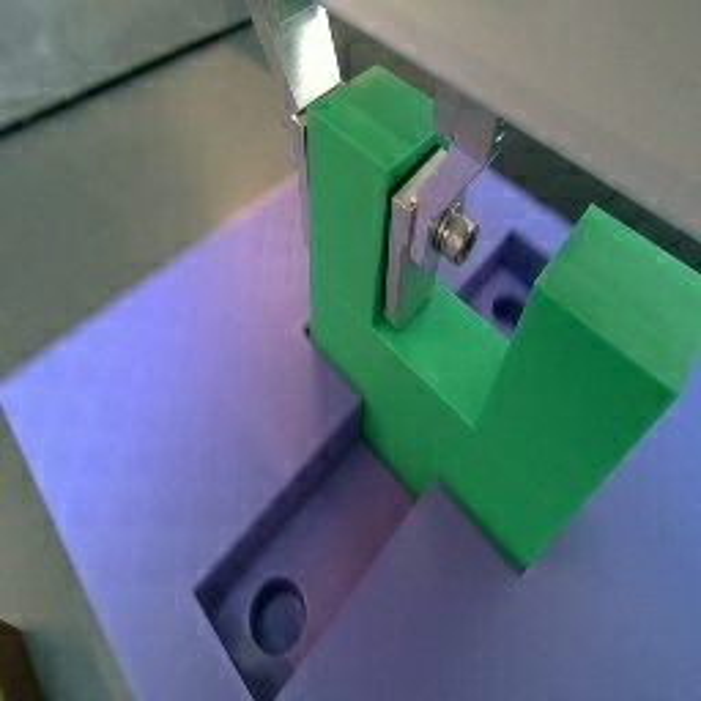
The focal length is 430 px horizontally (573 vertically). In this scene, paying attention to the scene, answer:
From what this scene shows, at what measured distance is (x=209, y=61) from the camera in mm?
387

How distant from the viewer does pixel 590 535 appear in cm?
14.0

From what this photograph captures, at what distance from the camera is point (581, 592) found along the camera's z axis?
0.131m

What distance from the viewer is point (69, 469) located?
0.473 ft

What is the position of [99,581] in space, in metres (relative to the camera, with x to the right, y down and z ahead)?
(-0.073, 0.053, 0.128)

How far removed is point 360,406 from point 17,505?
16.1 centimetres

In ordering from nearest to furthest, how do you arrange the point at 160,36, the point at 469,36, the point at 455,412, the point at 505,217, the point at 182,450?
the point at 469,36
the point at 455,412
the point at 182,450
the point at 505,217
the point at 160,36

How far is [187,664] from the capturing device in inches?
4.68

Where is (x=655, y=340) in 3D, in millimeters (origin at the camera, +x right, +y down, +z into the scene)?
(63, -1, 85)

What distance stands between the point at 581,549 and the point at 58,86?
420 mm

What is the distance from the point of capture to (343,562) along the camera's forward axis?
0.154m

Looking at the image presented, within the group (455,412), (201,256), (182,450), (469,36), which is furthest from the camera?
(201,256)

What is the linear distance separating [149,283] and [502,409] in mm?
150

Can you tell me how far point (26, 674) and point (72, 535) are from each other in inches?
2.33

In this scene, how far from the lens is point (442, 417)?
13.2cm

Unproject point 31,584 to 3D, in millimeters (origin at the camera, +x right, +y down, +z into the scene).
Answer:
(-130, 74, 177)

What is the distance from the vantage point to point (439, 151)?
118 mm

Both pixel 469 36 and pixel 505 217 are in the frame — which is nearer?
pixel 469 36

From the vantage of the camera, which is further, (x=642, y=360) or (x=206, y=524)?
(x=206, y=524)

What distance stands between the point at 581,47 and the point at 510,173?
0.263 m

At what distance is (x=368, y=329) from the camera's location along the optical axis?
0.142 metres

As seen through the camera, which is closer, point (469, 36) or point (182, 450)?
point (469, 36)

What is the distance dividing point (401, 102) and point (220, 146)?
24.1 centimetres
